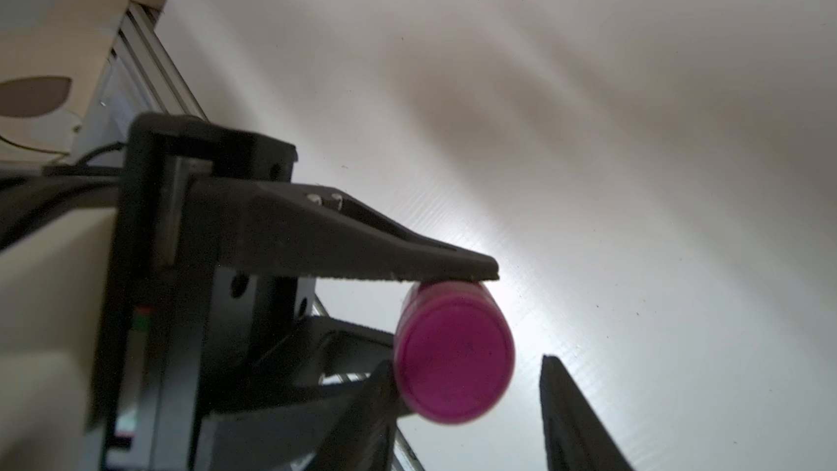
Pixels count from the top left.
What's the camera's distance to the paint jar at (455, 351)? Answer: 9.1cm
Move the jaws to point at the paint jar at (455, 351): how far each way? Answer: 0.2cm to the left, 1.0cm up
